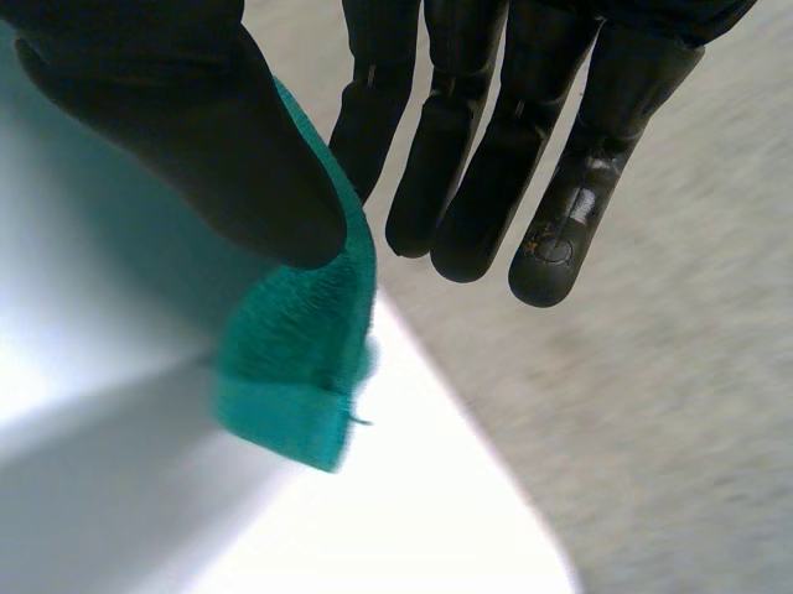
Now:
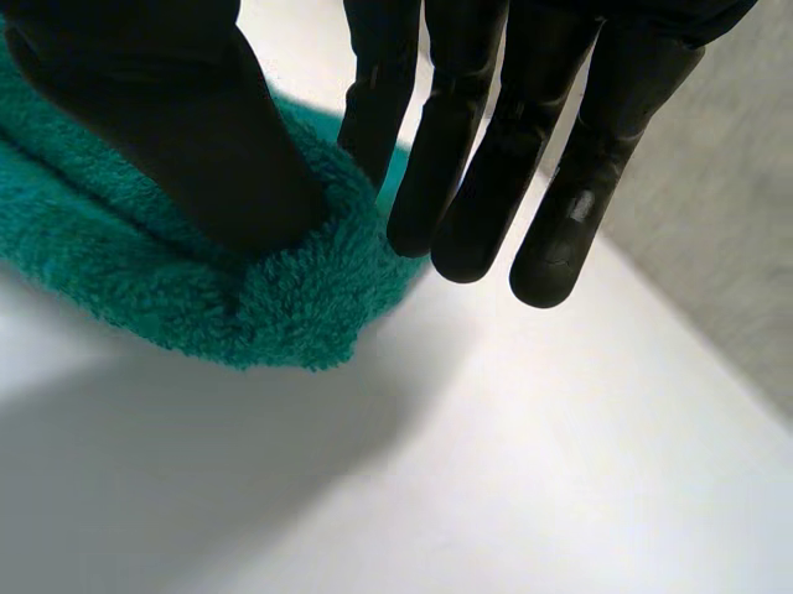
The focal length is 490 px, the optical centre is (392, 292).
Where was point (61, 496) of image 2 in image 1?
out of view
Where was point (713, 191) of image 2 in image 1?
[488, 299]
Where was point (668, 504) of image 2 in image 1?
out of view
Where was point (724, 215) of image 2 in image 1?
[495, 323]
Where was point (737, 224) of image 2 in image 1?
[504, 332]
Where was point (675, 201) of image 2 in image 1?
[458, 302]
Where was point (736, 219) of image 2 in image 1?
[504, 328]
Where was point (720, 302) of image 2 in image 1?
[486, 401]
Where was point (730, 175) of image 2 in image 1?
[502, 287]
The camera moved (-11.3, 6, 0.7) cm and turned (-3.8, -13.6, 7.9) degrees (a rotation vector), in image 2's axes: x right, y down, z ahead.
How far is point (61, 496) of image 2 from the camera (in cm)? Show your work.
In image 1: out of view, so can't triangulate
Depth by eye ≈ 14.7 cm
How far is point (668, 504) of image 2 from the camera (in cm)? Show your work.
In image 1: out of view, so can't triangulate
Depth by eye ≈ 29.4 cm
